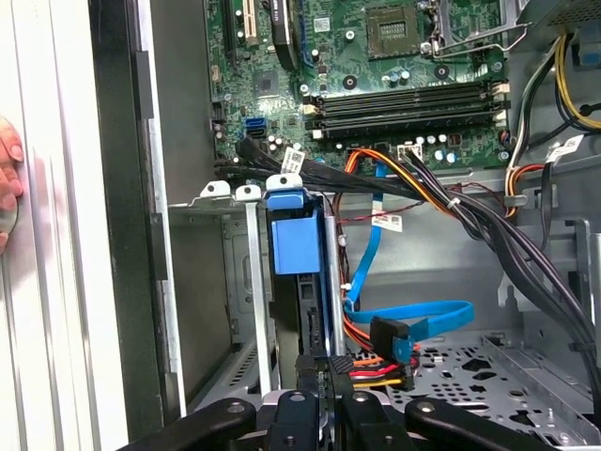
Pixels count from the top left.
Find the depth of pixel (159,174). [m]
Its depth is about 0.174 m.

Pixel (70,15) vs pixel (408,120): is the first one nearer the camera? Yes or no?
No

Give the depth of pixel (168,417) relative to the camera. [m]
0.175 m from the camera.

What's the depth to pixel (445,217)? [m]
Approximately 0.324 m.

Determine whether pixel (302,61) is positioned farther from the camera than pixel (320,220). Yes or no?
Yes

